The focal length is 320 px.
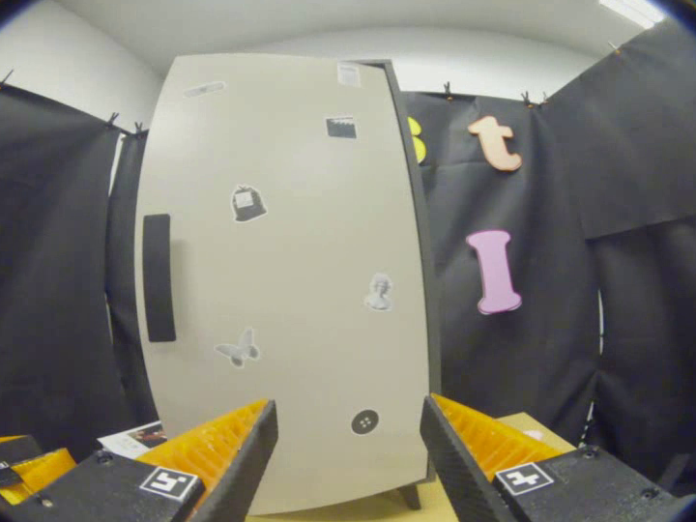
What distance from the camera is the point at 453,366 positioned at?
35.84 inches

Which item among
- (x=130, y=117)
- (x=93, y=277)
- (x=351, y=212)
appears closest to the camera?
(x=351, y=212)

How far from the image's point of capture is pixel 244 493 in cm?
7.6

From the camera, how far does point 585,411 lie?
84.3cm

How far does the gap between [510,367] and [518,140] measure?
0.972 meters

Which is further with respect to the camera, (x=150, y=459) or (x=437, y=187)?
(x=437, y=187)

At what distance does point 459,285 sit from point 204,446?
3.111 ft

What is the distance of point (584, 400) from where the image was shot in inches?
33.42

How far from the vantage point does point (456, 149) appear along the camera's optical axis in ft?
3.430

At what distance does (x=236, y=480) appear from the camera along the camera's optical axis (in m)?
0.074

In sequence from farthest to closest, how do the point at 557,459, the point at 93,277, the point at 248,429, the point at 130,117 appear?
the point at 130,117, the point at 93,277, the point at 248,429, the point at 557,459

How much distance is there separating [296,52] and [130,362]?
1990mm

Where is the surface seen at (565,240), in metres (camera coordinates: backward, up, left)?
(-0.935, 0.101, -0.795)

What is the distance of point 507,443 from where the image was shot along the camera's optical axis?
86 millimetres

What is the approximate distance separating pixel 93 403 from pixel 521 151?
1.935 m

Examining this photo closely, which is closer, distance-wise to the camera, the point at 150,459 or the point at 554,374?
the point at 150,459

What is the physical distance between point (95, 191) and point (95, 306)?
516 millimetres

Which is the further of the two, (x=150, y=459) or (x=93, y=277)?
(x=93, y=277)

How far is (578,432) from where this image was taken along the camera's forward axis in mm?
840

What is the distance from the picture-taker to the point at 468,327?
0.923 m

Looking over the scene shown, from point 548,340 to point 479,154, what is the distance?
0.798 m

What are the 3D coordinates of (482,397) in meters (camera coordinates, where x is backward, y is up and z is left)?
(-0.892, -0.517, -0.464)

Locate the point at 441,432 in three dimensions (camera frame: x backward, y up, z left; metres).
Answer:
(-0.109, -0.081, -0.040)
